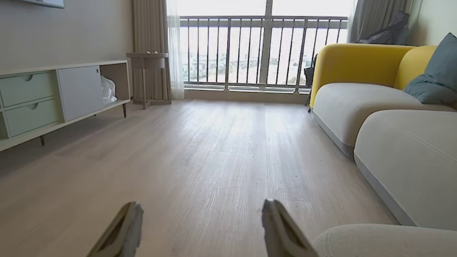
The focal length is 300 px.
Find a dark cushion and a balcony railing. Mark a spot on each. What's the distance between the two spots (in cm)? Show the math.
Dark cushion: at (440, 86), depth ≈ 150.2 cm
Balcony railing: at (244, 51), depth ≈ 362.1 cm
Gap in the image plane ≈ 116.4 cm
Depth gap = 362.1 − 150.2 = 211.9 cm
Total distance = √(gap in the image plane² + depth gap²) = √(116.4² + 211.9²) = 241.8 cm
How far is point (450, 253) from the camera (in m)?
0.39
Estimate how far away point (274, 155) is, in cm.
182.9
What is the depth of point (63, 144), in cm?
204.0
